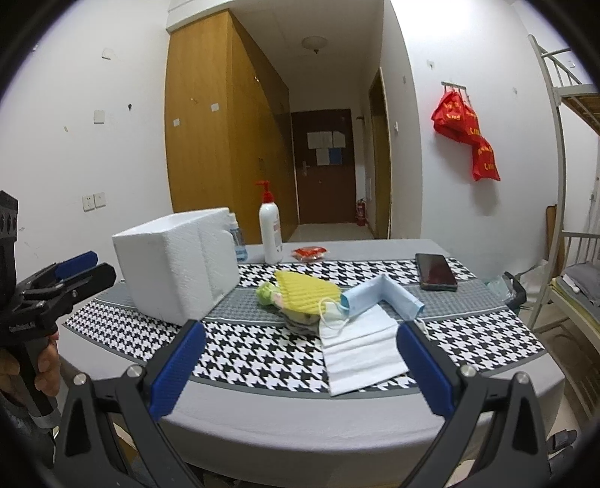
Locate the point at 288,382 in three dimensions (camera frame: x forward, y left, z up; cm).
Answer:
(23.3, 1.4, -14.3)

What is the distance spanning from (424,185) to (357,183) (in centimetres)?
269.1

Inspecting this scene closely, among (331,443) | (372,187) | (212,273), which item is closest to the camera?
(331,443)

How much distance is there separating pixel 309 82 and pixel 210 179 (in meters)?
3.051

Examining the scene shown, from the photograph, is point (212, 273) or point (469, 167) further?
point (469, 167)

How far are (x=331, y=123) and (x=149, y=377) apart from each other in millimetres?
4183

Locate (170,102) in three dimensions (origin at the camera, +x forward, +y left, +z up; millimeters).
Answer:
(1343, 1068, 1255)

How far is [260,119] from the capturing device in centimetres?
204.6

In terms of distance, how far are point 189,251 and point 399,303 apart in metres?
0.332

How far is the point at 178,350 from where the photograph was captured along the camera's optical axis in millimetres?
81

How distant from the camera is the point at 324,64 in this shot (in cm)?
245.0

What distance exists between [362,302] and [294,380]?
0.157 metres

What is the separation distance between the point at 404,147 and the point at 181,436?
191.8 centimetres

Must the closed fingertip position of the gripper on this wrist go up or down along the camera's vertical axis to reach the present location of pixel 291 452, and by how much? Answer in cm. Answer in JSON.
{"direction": "down", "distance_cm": 14.2}

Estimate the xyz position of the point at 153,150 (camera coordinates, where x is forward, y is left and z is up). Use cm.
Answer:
(135.5, 111.9, 79.8)

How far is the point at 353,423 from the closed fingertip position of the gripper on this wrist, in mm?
140

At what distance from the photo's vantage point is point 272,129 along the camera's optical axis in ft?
8.150

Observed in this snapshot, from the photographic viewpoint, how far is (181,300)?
31.3 cm

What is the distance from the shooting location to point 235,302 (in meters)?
0.406

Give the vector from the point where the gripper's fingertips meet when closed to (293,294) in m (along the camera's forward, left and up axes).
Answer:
(0.157, 0.010, -0.012)

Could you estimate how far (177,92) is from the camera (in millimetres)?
1307

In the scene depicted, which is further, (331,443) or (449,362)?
(331,443)

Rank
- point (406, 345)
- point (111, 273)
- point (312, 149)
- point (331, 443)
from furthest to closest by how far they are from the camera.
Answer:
1. point (312, 149)
2. point (331, 443)
3. point (111, 273)
4. point (406, 345)

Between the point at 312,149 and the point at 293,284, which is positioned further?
the point at 312,149

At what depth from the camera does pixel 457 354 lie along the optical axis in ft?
0.737

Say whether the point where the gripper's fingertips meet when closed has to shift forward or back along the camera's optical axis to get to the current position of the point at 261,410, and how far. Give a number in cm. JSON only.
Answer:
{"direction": "forward", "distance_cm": 6.6}

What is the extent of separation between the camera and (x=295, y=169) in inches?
152.89
